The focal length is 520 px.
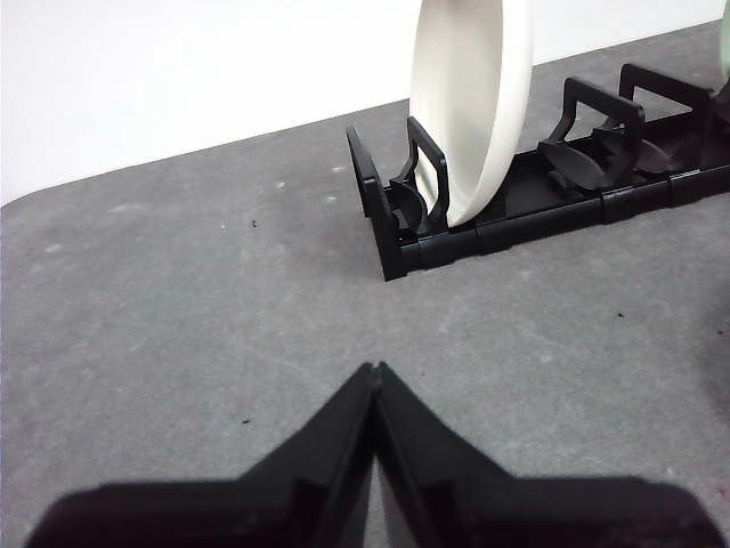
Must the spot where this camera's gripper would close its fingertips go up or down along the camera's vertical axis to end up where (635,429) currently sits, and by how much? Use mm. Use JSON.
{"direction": "down", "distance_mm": 41}

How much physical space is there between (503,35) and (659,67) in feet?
1.544

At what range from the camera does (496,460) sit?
0.238 metres

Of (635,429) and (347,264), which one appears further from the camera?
(347,264)

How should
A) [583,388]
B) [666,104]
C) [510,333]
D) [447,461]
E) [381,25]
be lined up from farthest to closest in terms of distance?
[381,25]
[666,104]
[510,333]
[583,388]
[447,461]

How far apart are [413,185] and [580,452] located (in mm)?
267

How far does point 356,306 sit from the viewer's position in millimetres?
352

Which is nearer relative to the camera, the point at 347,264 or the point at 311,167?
the point at 347,264

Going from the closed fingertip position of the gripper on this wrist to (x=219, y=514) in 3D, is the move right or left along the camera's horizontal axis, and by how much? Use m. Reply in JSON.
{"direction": "left", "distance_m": 0.017}

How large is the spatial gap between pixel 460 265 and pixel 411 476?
300mm

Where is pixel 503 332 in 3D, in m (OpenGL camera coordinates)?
(0.076, -0.034, -0.305)

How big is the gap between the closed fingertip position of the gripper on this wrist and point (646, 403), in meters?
0.181

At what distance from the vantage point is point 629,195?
1.208ft

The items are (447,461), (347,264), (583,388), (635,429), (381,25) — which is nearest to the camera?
(447,461)

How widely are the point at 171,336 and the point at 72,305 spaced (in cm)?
12.6

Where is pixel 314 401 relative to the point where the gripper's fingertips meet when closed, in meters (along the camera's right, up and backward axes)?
(-0.034, -0.041, -0.165)

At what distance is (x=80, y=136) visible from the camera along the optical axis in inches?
27.17

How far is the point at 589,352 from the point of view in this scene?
0.917 feet

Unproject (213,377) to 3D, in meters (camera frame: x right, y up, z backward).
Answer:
(-0.099, -0.063, -0.321)

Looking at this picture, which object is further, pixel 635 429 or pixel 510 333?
pixel 510 333

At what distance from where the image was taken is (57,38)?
626 millimetres

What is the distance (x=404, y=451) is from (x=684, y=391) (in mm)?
218

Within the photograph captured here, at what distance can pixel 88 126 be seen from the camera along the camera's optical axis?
684 millimetres

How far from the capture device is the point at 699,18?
730 mm

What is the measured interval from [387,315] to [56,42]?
57.8 centimetres

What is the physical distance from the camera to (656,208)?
377mm

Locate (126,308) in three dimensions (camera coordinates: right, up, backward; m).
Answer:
(-0.194, -0.027, -0.408)
